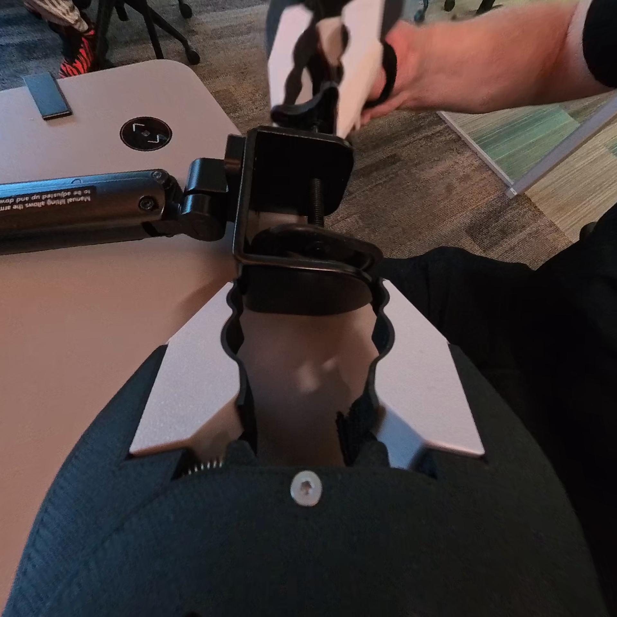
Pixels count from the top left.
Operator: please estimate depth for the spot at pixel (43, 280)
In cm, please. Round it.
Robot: 15 cm
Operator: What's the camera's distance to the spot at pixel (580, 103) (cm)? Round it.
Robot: 171 cm
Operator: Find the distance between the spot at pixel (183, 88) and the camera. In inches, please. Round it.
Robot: 8 in
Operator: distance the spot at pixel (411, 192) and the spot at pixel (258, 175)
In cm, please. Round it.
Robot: 132 cm
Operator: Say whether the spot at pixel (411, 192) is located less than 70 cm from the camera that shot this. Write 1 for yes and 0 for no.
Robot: 0
